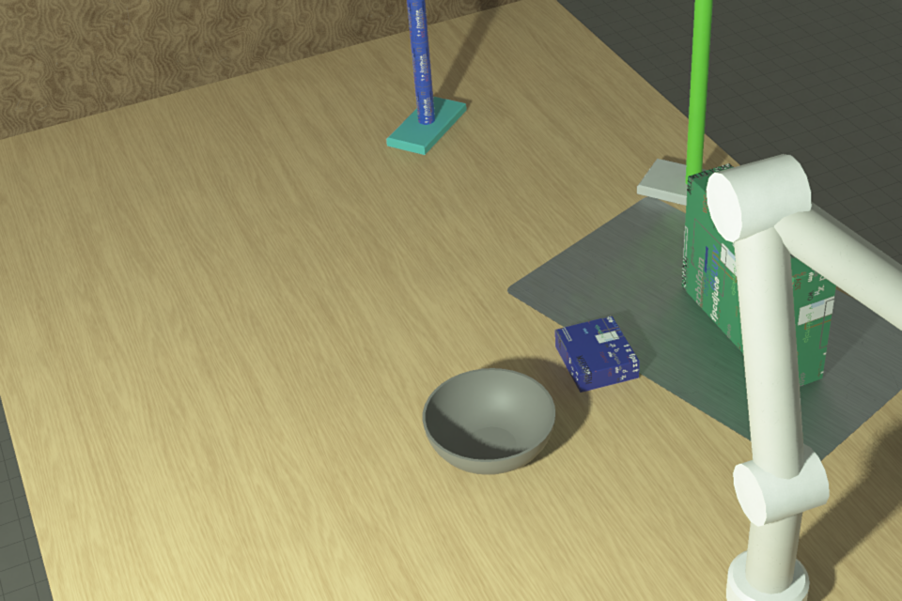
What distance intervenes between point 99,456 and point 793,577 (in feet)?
2.425

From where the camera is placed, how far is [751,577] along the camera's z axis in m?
1.247

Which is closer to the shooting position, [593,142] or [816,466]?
[816,466]

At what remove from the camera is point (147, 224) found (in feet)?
5.949

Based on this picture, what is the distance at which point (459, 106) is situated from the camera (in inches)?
77.27

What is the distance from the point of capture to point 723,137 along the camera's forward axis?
11.458ft

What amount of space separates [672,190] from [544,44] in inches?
17.70

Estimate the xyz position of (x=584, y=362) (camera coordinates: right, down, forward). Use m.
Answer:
(0.148, 0.069, 1.509)

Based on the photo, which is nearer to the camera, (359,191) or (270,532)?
(270,532)

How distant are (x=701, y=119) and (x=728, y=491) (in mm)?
530

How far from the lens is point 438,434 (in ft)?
4.756

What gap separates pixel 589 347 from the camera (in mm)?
1528

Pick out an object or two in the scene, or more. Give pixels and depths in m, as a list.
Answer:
- box (597, 354): 1.518 m

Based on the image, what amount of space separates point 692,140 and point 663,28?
231.1cm

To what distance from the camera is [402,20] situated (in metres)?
2.161

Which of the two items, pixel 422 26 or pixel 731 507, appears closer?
pixel 731 507

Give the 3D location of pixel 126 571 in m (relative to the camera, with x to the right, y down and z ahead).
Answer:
(-0.323, 0.270, 1.359)

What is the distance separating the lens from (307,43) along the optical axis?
2.117 meters
